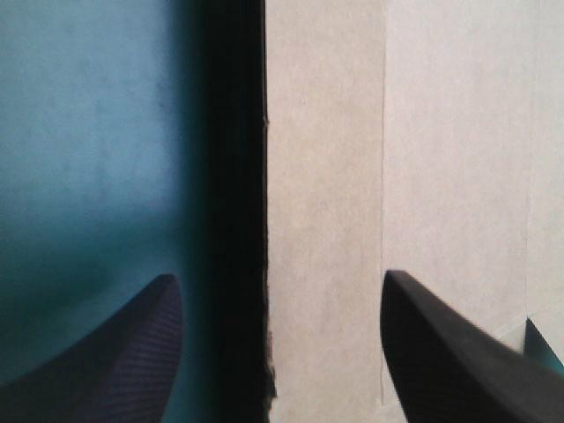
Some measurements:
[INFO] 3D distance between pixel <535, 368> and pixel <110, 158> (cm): 12.8
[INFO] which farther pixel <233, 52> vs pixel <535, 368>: pixel <233, 52>
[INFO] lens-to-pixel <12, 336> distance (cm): 13.0
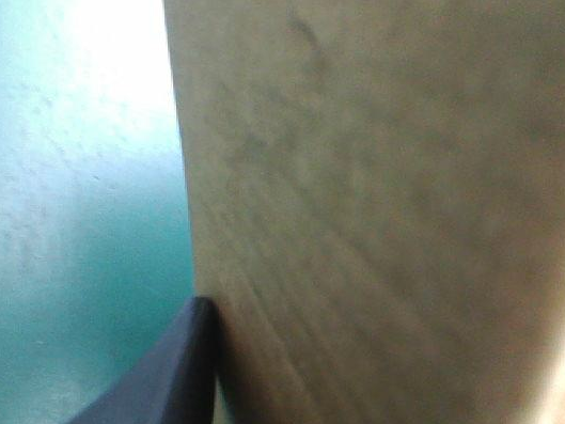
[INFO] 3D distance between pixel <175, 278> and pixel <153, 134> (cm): 8.5
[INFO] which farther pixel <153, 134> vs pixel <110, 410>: pixel <153, 134>
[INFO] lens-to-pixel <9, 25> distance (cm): 27.9
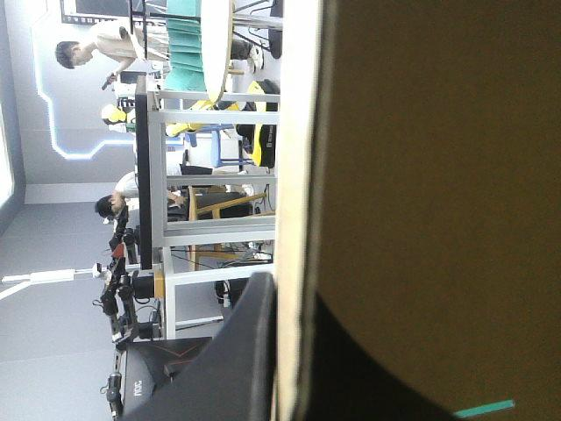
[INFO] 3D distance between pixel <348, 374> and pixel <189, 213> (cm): 336.1
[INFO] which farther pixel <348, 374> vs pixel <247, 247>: pixel <247, 247>
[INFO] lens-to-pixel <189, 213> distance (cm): 335.6
